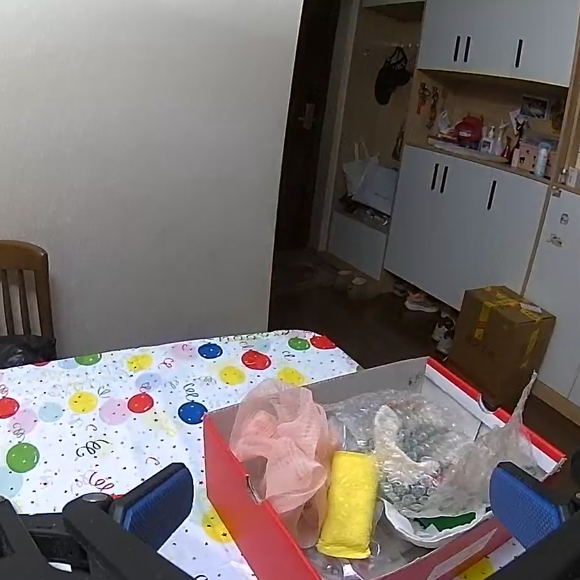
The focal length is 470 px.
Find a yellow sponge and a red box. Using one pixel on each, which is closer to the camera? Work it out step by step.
Yellow sponge: at (352, 496), depth: about 36.8 cm
Red box: at (285, 572), depth: about 32.1 cm
Compare the depths: 32.1 < 36.8
Answer: red box
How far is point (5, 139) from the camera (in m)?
0.857
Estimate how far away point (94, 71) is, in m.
0.910
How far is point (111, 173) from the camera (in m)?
1.082
